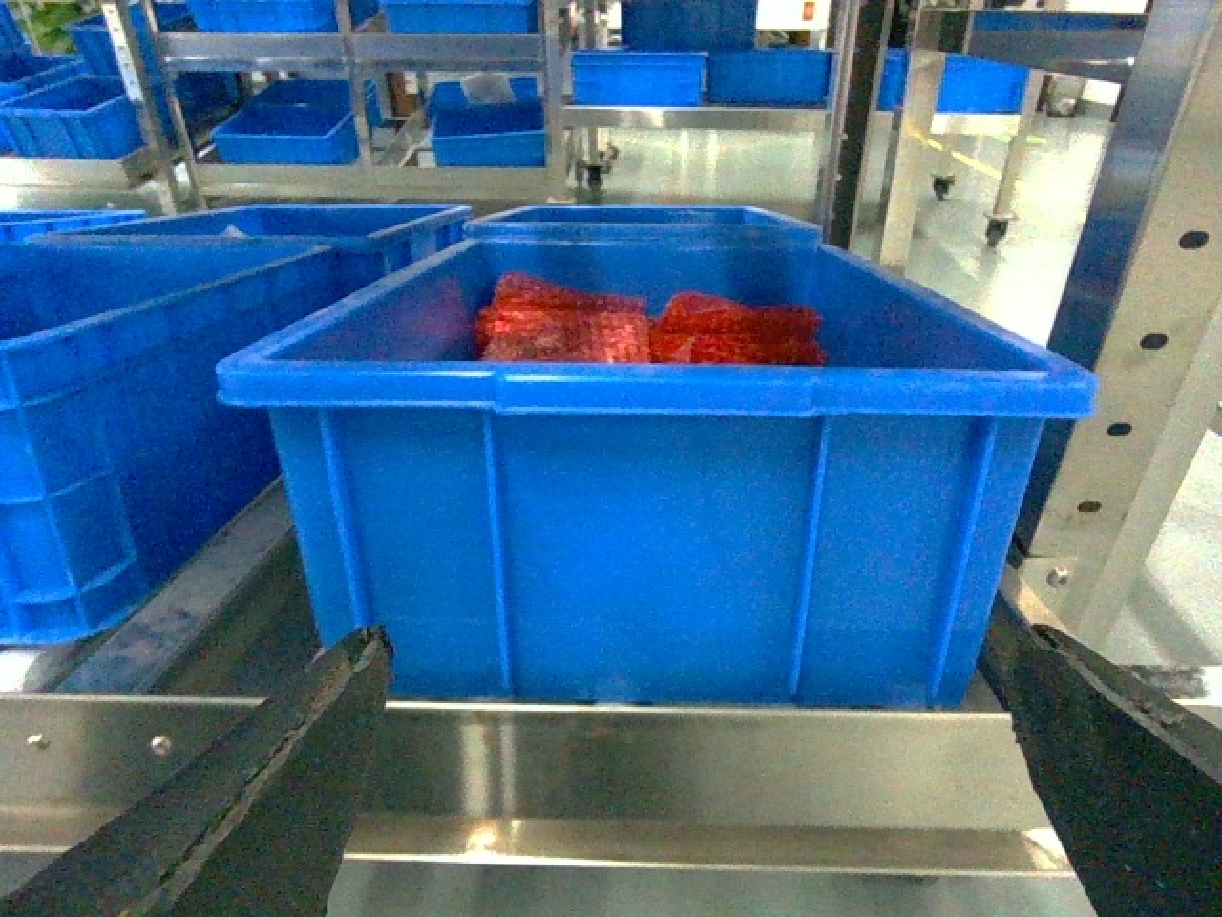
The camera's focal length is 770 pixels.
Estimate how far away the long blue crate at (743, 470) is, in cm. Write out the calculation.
Real span ≈ 30.9 cm
Opposite edges: (283, 463), (1026, 475)
Span in pixels = √((1026 − 283)² + (475 − 463)²) = 743 px
Depth = focal length × real span ÷ span in pixels = 770 × 30.9 ÷ 743 = 32.0 cm
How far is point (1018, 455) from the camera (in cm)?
31.2
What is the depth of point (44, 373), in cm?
36.1
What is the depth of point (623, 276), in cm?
73.8
